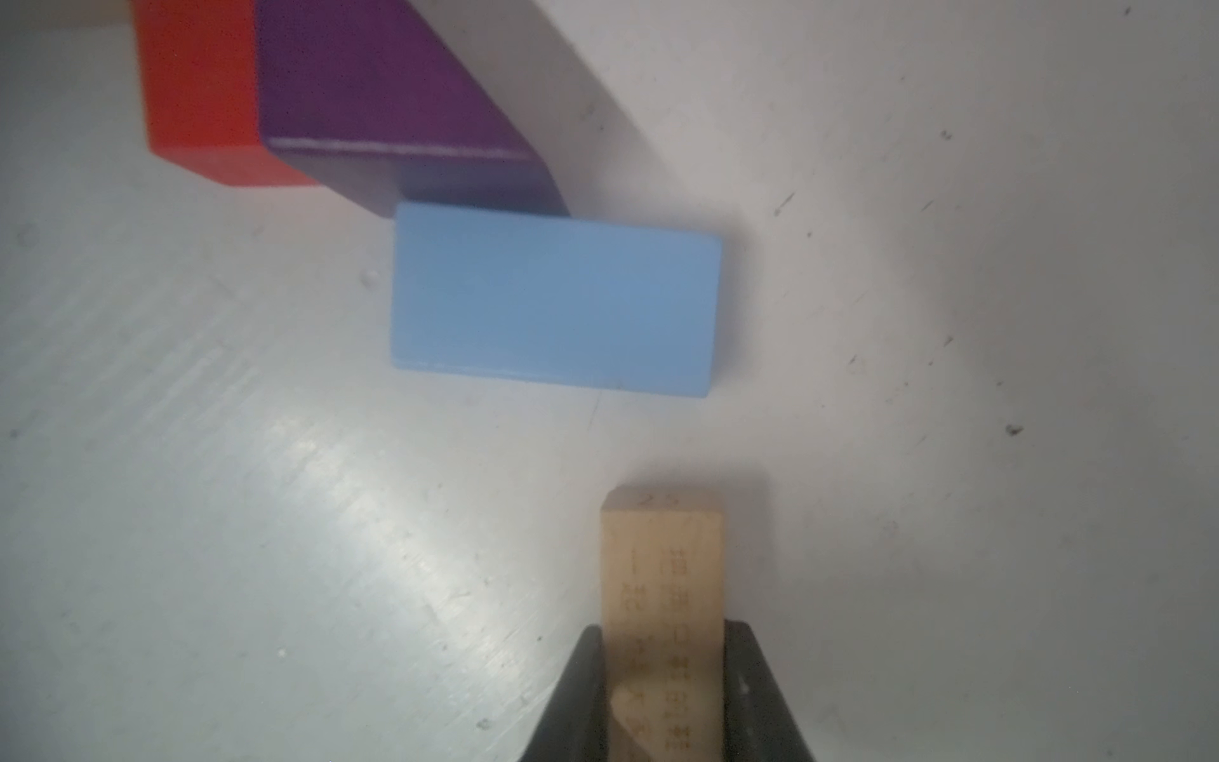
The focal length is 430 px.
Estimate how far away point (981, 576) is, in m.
0.100
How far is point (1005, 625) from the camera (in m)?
0.101
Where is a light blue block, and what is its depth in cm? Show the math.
Location: (556, 300)
Opposite edges: (393, 284), (715, 315)
Size in the image = √((715 − 393)² + (315 − 284)²) = 323 px
Actual size ≈ 5.7 cm
Depth = focal length × actual size ÷ size in the image = 430 × 5.7 ÷ 323 = 7.6 cm
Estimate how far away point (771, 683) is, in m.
0.067
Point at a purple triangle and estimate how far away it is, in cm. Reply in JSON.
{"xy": [378, 115], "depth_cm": 6.3}
